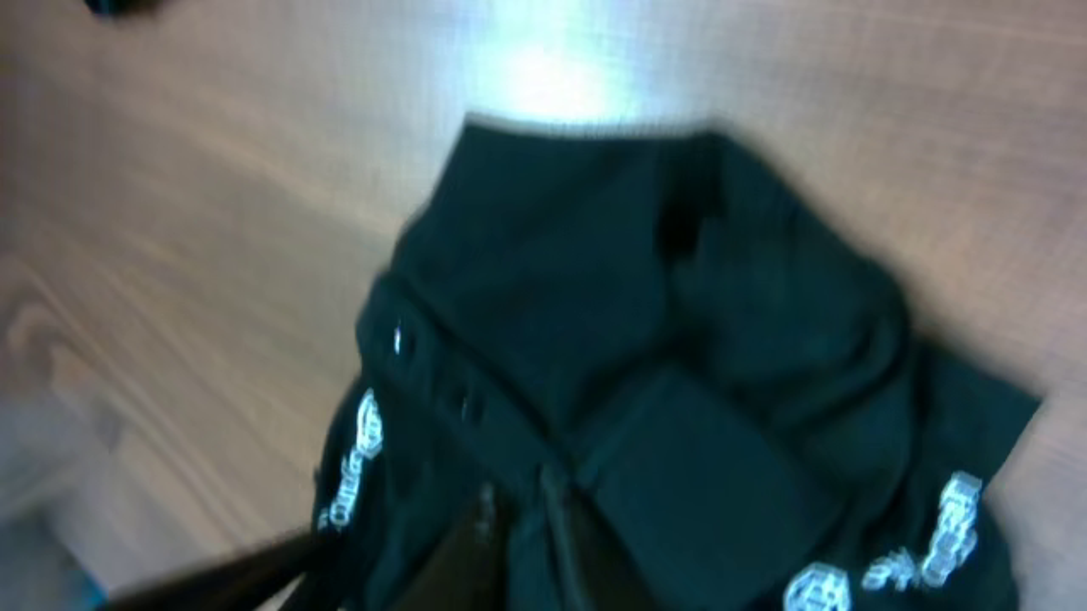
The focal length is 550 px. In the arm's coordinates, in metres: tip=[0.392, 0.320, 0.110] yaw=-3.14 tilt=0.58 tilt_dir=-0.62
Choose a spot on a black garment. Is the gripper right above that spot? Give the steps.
Black garment: pixel (647, 358)
Where the gripper would land: (672, 388)
Gap right in the picture ≈ -0.010 m
Gap up in the picture ≈ 0.008 m
Picture right, in the arm's axes = (cos(yaw), sin(yaw)) = (cos(-3.14), sin(-3.14)) = (-1.000, -0.002)
Picture up, in the arm's axes = (-sin(yaw), cos(yaw)) = (0.002, -1.000)
Move = gap right × picture right + gap up × picture up = -0.010 × (-1.000, -0.002) + 0.008 × (0.002, -1.000) = (0.010, -0.008) m
New position = tip + move = (0.392, 0.320) + (0.010, -0.008) = (0.402, 0.312) m
Distance to move = √(0.010² + (-0.008)²) = 0.013 m
Lined up (within 0.02 m)? 0.013 < 0.02, so yes
